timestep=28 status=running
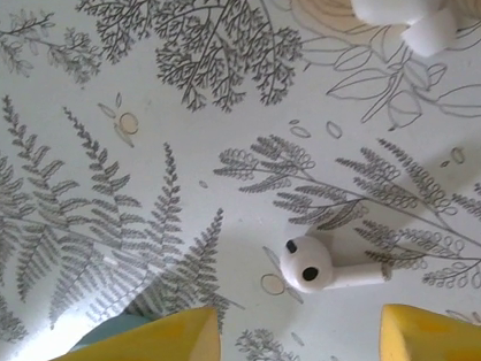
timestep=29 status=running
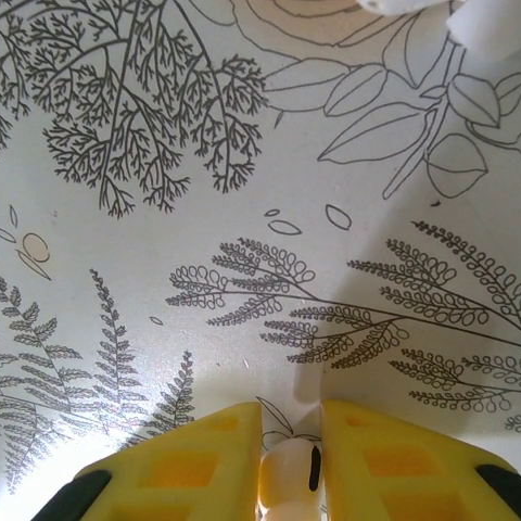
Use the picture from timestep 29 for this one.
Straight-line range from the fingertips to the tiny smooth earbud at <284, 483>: 12 millimeters.
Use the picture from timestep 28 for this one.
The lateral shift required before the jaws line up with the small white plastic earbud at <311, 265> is 4 millimeters to the right.
